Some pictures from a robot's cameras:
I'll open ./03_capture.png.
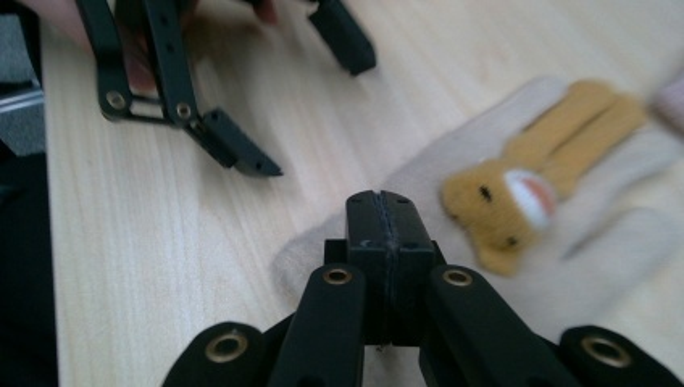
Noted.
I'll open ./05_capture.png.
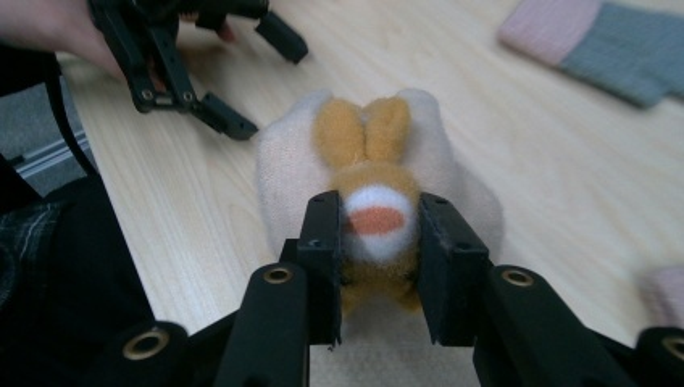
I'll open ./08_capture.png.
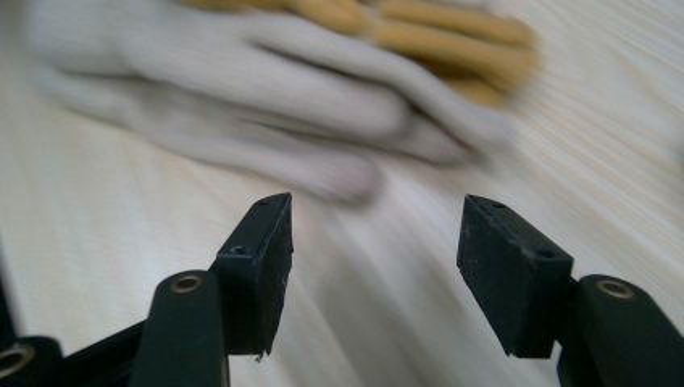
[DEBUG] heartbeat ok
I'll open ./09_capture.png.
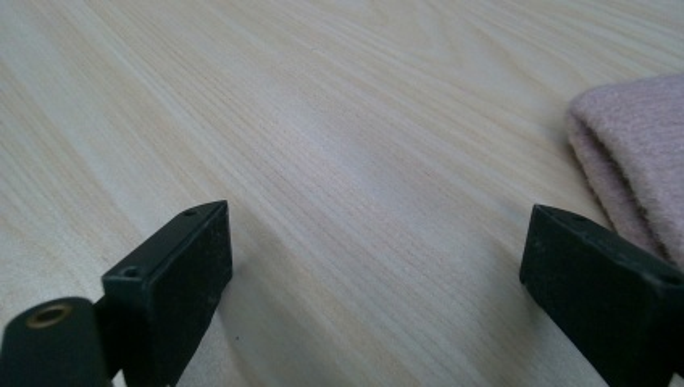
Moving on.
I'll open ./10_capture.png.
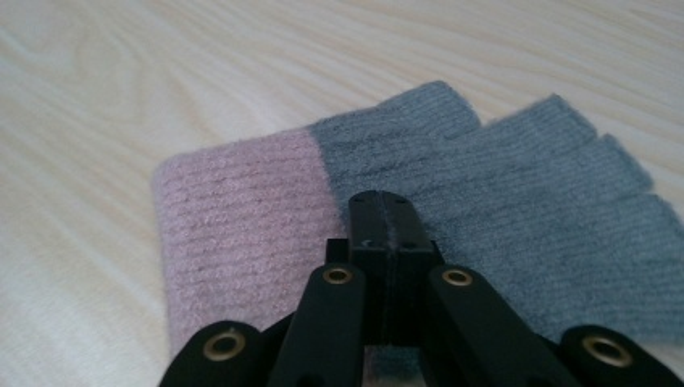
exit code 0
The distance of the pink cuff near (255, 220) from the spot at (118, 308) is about 55 mm.
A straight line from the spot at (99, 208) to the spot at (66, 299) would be 32 mm long.
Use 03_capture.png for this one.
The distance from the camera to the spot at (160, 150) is 182 mm.
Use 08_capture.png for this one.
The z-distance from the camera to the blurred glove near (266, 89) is 122 mm.
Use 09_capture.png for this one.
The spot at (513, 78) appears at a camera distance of 137 mm.
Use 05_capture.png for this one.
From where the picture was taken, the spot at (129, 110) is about 277 mm away.
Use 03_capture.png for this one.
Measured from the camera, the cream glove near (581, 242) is 160 mm away.
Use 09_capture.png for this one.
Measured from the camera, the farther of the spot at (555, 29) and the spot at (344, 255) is the spot at (555, 29).
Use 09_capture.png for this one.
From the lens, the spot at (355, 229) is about 107 mm away.
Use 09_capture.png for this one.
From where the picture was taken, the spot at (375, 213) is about 110 mm away.
